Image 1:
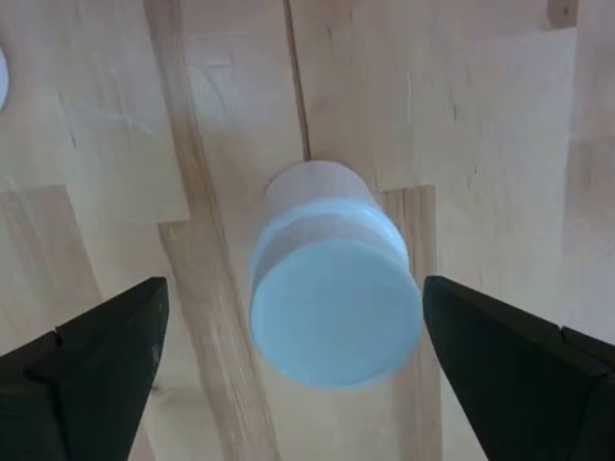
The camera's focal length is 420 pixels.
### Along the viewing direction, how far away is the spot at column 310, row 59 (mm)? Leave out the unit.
134

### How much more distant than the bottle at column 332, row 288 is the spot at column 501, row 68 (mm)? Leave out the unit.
55

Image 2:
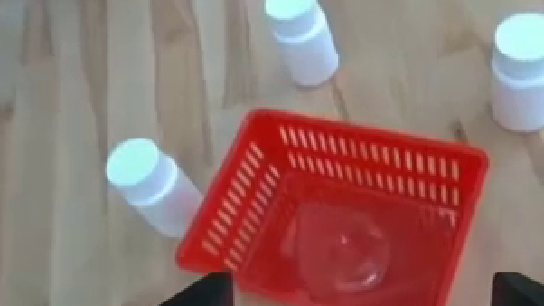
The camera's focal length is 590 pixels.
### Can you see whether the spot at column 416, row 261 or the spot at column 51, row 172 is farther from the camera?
spot at column 51, row 172

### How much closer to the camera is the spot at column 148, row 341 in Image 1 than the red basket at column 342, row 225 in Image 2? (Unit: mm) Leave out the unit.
288

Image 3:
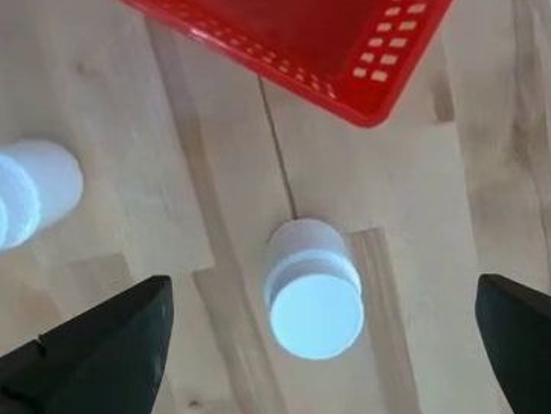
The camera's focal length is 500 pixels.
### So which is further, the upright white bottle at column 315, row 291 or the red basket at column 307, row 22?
red basket

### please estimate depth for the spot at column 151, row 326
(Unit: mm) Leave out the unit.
92

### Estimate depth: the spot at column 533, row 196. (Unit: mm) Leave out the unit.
246

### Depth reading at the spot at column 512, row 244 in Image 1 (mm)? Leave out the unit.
158

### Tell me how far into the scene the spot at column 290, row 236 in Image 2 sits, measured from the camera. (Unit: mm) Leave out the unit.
385

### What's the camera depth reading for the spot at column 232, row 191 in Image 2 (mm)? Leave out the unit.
367

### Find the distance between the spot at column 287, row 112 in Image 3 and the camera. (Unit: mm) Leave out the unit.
237

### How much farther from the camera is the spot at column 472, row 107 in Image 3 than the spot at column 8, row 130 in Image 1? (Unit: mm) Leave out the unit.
100

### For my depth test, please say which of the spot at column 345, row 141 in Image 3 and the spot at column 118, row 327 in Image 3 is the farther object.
spot at column 345, row 141 in Image 3

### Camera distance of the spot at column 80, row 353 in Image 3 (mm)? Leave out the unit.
69

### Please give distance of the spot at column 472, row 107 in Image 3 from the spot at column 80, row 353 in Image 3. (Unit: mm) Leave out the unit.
218

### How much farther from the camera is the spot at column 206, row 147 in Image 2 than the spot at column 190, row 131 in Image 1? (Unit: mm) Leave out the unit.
311

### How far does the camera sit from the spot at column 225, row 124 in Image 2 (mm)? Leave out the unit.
459

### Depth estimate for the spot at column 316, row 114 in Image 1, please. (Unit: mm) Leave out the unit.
139

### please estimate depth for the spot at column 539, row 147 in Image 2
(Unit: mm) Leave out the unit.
365

